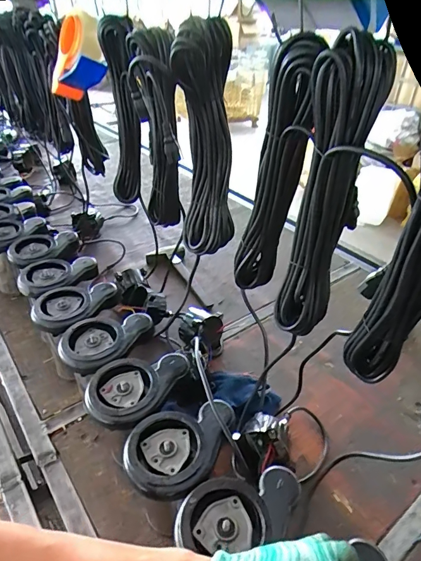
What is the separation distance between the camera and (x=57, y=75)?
861 millimetres

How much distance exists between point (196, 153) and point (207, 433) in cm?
42.4

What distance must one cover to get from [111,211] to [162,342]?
0.771m

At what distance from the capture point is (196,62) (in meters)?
0.530

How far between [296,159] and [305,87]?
8.6 centimetres

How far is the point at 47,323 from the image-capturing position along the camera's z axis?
29.53 inches

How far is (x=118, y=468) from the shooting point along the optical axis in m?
0.694

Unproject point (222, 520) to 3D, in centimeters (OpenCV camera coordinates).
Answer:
(1.4, 28.6, 46.9)

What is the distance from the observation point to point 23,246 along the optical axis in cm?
94.6

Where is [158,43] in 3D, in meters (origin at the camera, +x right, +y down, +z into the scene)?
(-0.082, -0.377, 0.630)

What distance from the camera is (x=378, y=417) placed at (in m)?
0.794

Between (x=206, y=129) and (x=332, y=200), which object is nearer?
(x=332, y=200)

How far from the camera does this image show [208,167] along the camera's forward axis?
24.63 inches

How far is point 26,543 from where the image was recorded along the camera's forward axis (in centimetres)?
31.0

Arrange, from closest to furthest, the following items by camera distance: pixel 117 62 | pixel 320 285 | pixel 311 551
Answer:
1. pixel 311 551
2. pixel 320 285
3. pixel 117 62

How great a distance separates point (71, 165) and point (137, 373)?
123.9cm

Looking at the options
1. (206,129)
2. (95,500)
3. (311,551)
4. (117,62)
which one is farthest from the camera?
(117,62)

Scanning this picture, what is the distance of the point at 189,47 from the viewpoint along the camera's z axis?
511 mm

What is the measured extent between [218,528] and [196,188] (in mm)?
483

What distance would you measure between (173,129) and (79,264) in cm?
38.6

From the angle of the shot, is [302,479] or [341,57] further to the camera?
[302,479]

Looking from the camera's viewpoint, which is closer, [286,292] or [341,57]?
[341,57]

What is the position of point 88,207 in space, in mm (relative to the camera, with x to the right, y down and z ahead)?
(-392, -234, 1266)
